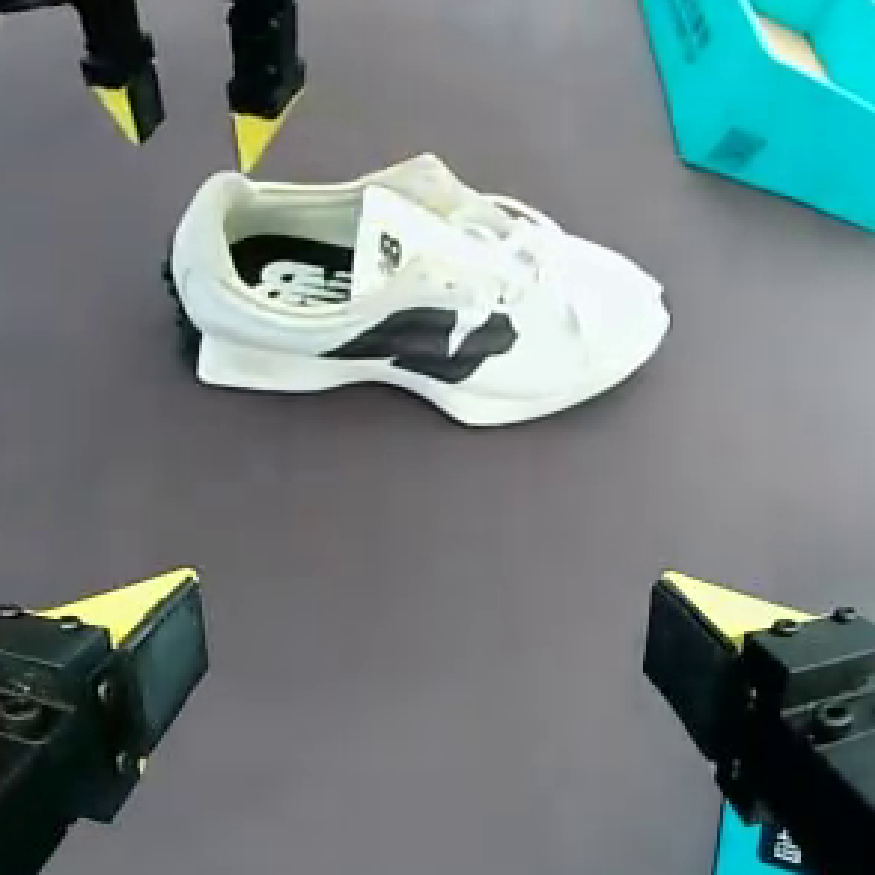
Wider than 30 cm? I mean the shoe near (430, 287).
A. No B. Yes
A.
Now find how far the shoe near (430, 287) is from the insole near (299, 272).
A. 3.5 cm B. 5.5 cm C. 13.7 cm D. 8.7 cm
D.
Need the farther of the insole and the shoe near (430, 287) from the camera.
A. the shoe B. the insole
B.
